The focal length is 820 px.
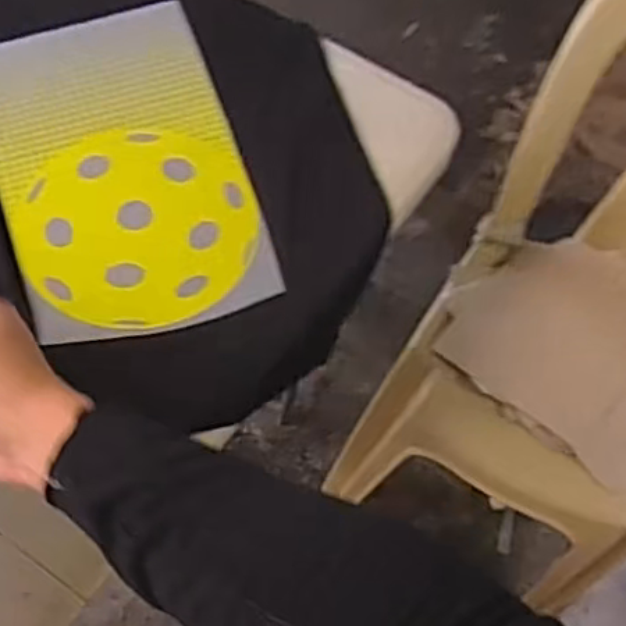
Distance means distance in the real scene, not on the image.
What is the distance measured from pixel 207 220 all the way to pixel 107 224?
96 mm

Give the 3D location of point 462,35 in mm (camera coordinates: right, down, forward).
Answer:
(324, -633, 2255)

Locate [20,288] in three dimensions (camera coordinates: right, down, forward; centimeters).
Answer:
(-27.3, -2.5, 75.2)

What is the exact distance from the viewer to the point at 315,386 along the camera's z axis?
1735 mm

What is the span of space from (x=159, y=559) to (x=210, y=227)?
20.35 inches

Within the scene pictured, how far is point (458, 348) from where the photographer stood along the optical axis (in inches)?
46.01

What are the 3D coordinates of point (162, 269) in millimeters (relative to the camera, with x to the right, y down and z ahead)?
(-143, -40, 781)

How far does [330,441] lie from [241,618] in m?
1.29

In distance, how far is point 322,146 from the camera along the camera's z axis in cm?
87.7

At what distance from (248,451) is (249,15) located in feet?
2.75

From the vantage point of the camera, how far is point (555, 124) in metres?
1.18

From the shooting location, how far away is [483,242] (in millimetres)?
1279

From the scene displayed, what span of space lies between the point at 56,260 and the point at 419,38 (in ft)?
5.36

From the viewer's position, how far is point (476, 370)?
3.785 feet

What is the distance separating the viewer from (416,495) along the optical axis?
1.52 m

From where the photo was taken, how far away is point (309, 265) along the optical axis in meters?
0.81

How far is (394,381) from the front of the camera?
1.21m
